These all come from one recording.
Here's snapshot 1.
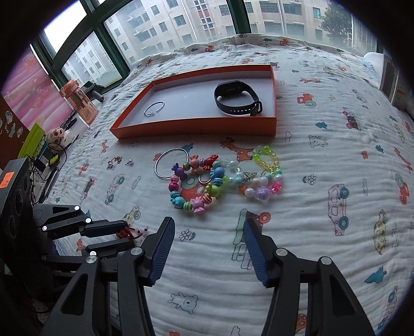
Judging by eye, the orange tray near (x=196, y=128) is 20.8cm from the camera.
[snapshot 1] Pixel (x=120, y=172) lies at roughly 22.8cm from the camera.
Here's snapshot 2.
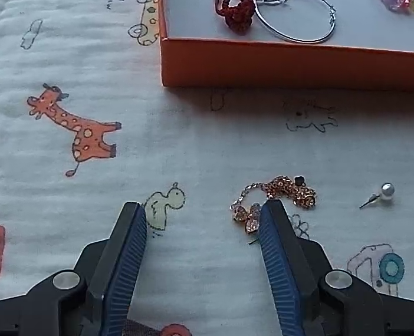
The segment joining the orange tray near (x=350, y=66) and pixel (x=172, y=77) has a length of 8.0cm.
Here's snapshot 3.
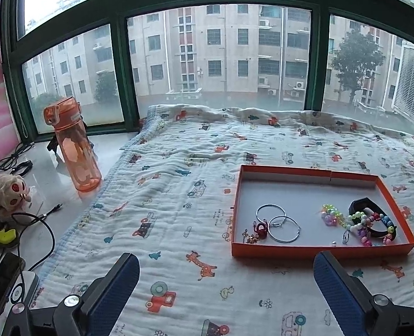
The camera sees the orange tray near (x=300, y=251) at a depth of 25.1cm.
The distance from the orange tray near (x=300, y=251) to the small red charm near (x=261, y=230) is 6.9cm.
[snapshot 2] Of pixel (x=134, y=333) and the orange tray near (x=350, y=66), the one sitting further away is the orange tray near (x=350, y=66).
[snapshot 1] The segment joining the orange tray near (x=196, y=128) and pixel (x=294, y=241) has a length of 17.8cm.
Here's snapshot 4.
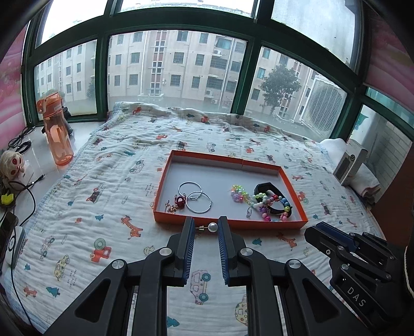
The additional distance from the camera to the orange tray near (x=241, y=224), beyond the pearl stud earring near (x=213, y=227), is 13.0cm.
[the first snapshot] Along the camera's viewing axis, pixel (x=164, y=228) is 10.1cm out.
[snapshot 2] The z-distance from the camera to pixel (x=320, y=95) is 16.6cm.
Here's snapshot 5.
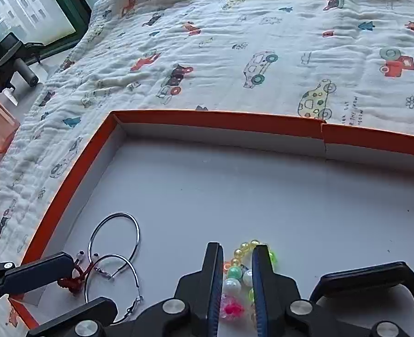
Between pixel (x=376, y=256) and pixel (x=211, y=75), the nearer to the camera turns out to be pixel (x=376, y=256).
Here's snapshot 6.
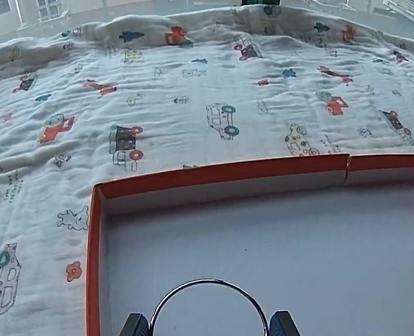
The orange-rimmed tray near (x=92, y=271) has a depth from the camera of 15.5cm.
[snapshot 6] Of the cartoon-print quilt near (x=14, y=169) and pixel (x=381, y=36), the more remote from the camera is pixel (x=381, y=36).
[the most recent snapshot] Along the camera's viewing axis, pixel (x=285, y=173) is 22.1cm out.
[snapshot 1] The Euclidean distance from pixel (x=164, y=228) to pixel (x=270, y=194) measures 10.2cm.
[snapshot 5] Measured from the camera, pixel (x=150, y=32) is 38.4cm away.
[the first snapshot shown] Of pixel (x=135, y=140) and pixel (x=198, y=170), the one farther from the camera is pixel (x=135, y=140).
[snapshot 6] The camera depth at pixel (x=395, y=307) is 16.2cm.
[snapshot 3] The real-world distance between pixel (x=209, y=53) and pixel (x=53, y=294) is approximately 69.5cm.
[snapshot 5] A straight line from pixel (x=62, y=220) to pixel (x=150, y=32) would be 29.9cm long.
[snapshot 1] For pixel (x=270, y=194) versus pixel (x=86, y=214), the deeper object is pixel (x=86, y=214).
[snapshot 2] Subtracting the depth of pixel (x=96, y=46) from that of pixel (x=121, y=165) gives -2.5cm.
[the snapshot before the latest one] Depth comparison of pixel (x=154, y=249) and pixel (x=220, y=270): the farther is pixel (x=154, y=249).
